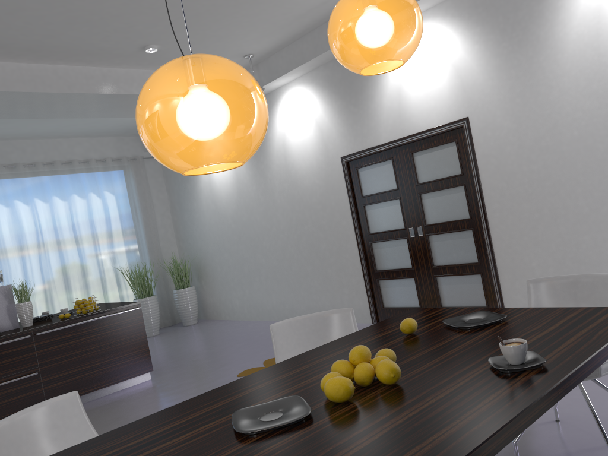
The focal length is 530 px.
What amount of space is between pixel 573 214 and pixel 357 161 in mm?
2512

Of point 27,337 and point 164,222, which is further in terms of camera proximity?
point 164,222

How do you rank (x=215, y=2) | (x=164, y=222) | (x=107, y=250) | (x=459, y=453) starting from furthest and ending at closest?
(x=164, y=222) > (x=107, y=250) > (x=215, y=2) > (x=459, y=453)

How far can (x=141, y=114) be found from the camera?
133 centimetres

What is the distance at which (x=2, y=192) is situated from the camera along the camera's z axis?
7987mm

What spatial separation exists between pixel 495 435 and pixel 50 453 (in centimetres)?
180

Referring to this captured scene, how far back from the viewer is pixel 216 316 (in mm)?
9154

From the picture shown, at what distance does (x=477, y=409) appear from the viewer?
135 centimetres

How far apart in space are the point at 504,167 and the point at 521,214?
1.48 feet

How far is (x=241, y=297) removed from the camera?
27.8ft

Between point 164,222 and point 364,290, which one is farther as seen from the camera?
point 164,222

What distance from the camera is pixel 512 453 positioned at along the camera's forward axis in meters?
2.65

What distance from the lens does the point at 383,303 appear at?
6275mm

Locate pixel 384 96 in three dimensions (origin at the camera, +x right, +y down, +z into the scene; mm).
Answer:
(883, -1444, 5780)

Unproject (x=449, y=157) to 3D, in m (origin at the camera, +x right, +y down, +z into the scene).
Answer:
(1.47, -0.71, 5.33)

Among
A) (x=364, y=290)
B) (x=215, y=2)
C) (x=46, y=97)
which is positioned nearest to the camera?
(x=215, y=2)

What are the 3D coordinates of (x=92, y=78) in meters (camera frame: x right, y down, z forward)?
(-2.34, -1.66, 5.84)

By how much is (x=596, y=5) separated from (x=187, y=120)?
411cm

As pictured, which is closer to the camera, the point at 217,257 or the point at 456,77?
the point at 456,77

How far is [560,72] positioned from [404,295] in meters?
2.82

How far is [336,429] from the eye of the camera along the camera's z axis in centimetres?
139

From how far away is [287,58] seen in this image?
6.41 metres

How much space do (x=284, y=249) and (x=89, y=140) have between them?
4155 mm
